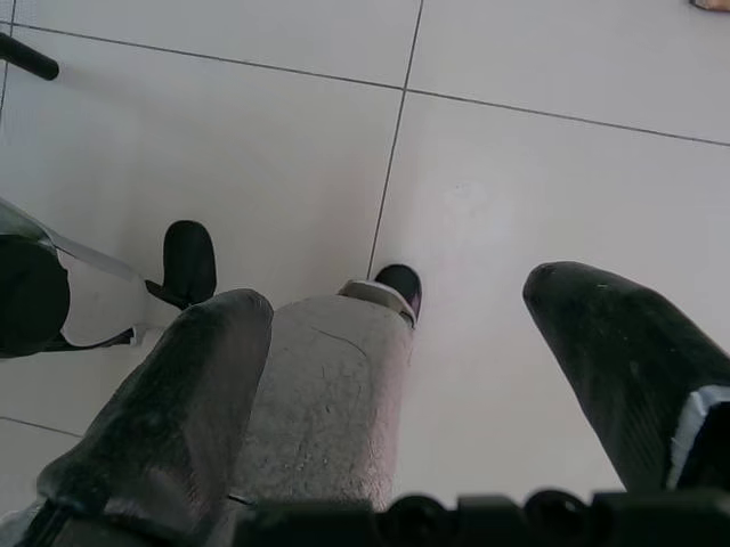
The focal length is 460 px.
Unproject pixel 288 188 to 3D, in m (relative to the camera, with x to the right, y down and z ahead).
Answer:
(-0.102, -0.105, 0.609)

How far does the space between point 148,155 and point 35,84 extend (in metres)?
0.195

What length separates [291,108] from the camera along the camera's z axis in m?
0.609

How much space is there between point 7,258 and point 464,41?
1.773 feet

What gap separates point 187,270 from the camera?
598 mm

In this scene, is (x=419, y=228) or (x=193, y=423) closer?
(x=193, y=423)

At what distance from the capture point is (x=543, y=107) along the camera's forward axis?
0.576m

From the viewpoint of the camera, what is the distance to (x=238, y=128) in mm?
617

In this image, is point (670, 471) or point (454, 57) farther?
point (454, 57)

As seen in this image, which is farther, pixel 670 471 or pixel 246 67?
pixel 246 67

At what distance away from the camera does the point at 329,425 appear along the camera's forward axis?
12.1cm

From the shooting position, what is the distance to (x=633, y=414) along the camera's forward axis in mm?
68

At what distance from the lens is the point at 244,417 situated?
0.083 m

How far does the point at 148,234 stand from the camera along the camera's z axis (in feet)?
2.061

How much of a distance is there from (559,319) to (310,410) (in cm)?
6.8

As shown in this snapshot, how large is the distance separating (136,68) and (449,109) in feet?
1.415

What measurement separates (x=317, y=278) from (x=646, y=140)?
44.3 cm

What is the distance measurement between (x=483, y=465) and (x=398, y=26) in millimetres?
571

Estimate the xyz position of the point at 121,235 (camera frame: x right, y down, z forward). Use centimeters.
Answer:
(-33.5, -4.5, 63.1)

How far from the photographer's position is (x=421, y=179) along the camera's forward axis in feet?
1.938

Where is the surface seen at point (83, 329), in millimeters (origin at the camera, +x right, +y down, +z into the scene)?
(-230, 50, 375)
